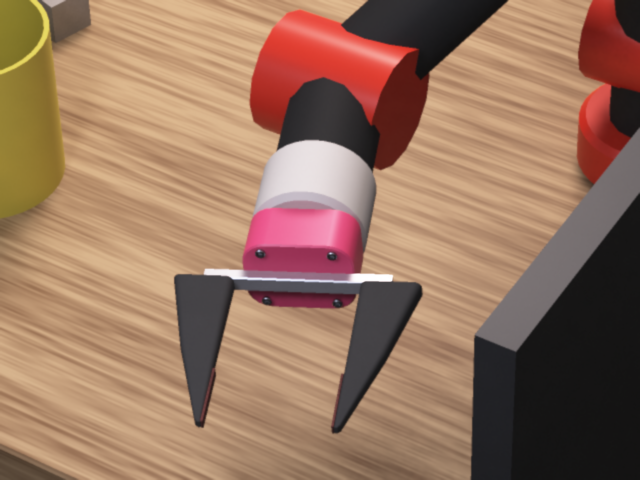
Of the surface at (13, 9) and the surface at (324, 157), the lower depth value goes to the surface at (324, 157).
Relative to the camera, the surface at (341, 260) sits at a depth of 1.21m.
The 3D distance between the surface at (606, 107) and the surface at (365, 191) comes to 0.32m.
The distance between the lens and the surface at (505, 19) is 1.64m.
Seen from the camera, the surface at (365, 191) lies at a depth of 1.24m.
